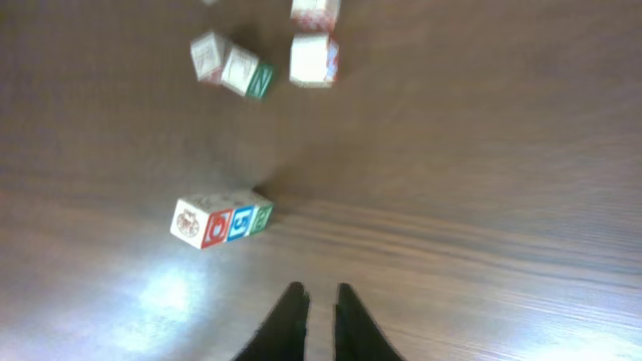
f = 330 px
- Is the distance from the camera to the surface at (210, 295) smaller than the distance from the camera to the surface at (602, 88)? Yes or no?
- no
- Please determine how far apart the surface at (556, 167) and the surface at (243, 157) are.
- Looks like 0.267 m.
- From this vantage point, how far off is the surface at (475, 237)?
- 0.259 m from the camera.
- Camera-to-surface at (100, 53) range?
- It's roughly 0.389 m from the lens.
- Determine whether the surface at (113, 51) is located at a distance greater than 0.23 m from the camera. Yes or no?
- yes
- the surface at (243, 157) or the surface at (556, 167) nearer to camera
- The surface at (556, 167), by the look of it.
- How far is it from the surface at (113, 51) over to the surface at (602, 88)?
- Just about 0.476 m.
